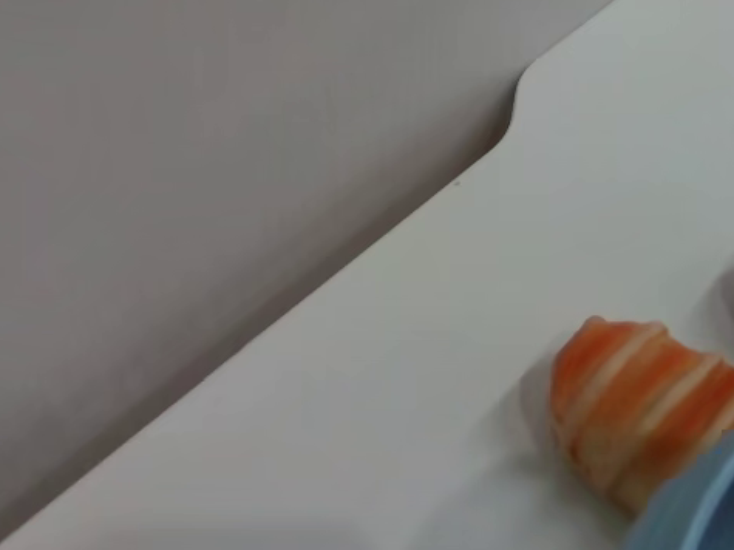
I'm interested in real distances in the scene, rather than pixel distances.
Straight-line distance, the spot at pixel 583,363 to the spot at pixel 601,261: 8.1 cm.
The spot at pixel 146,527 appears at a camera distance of 31.5 cm.
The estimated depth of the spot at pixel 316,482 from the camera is 32.5 cm.
